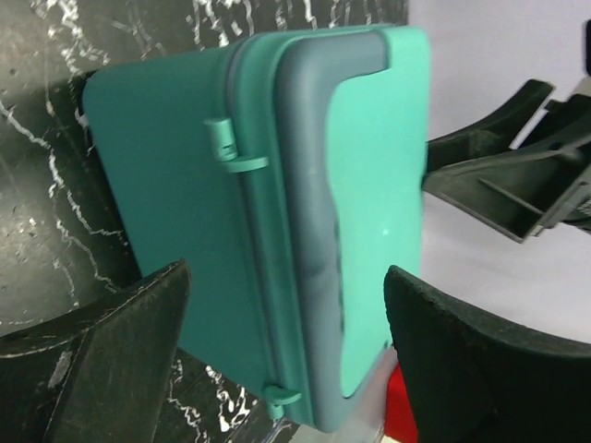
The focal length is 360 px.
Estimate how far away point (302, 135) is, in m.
0.128
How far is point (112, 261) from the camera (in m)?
0.240
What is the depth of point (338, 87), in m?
0.138
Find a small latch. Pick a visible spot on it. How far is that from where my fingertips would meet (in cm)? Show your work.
Where the fingertips would meet: pixel (284, 270), depth ≈ 14.9 cm
Small latch: pixel (220, 129), depth ≈ 13.3 cm
Ahead = object depth − fingertip depth = 13.3 − 14.9 = -1.6 cm
Right of the fingertips ≈ -2.3 cm
Down from the fingertips ≈ -5.4 cm
Distance = √(ahead² + right² + down²) = √((-1.6)² + (-2.3)² + (-5.4)²) = 6.1 cm
